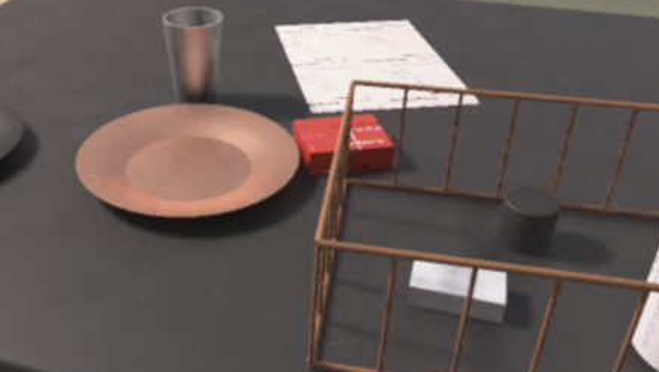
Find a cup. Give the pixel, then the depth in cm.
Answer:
[193, 53], 82.6 cm

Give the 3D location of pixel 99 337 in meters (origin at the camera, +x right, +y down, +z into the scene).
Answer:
(-0.177, 0.117, 0.543)

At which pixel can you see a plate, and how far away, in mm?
(187, 160), 766 mm

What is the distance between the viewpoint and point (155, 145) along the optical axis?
2.590ft

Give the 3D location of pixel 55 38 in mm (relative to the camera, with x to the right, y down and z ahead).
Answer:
(-413, -222, 1049)

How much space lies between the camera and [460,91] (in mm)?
685

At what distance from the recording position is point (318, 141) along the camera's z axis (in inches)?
30.24

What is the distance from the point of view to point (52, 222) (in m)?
0.662

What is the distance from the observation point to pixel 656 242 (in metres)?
0.704

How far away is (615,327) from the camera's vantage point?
0.602 m

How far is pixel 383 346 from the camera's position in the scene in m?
0.515

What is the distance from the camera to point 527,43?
111.0 centimetres

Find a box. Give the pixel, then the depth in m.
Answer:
(324,138), 0.774 m
